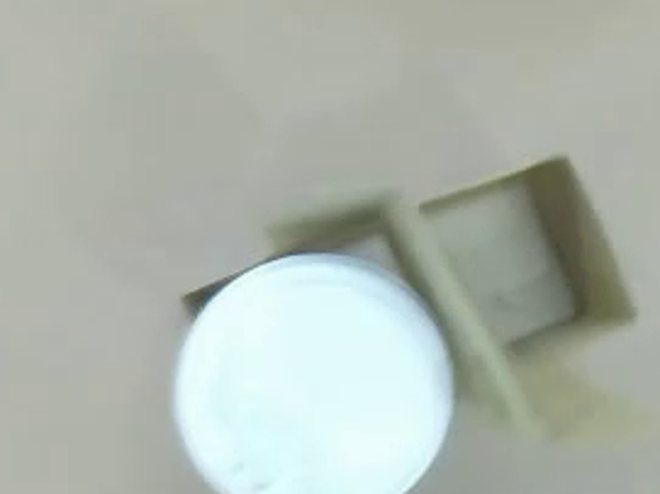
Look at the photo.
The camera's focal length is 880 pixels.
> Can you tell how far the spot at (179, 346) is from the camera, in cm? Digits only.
45.2
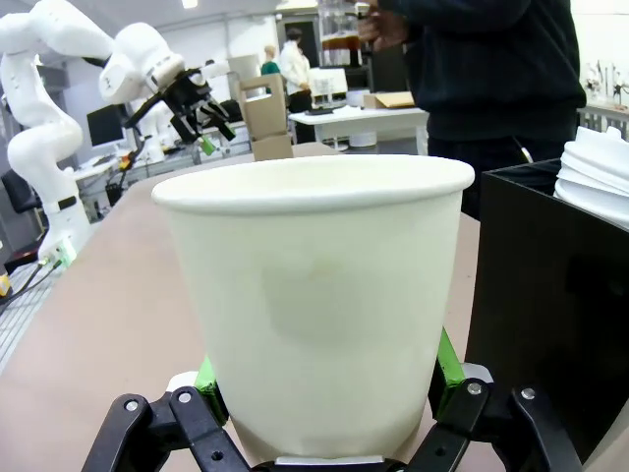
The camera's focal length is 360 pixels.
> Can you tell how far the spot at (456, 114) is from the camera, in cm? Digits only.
52.4
